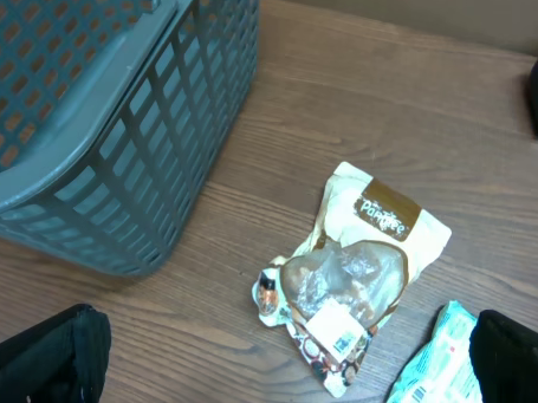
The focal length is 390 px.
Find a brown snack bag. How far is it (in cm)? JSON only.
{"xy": [328, 291], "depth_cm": 39.0}
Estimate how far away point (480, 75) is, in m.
0.578
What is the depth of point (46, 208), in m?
0.217
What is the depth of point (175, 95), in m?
0.298
